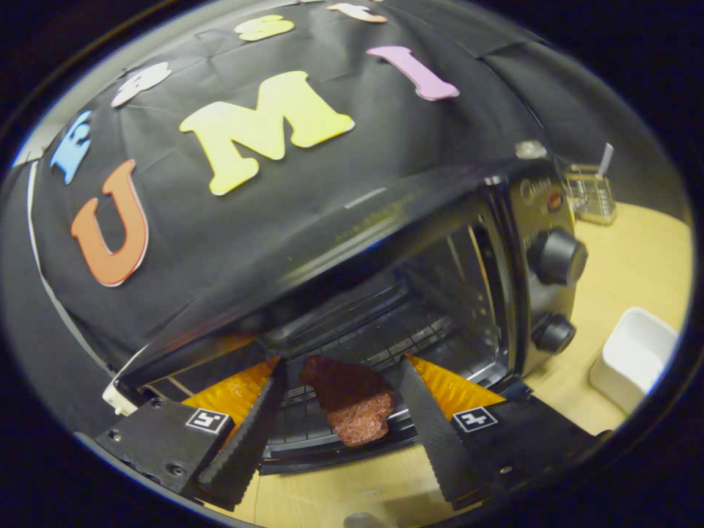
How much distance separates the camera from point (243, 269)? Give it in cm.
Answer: 46 centimeters
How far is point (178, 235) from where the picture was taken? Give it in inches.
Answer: 16 inches
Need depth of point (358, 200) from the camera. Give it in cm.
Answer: 48 centimeters
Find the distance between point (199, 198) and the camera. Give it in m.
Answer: 0.41 meters
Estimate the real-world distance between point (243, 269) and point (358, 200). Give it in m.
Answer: 0.29 meters
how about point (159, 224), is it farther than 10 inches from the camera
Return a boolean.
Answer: true
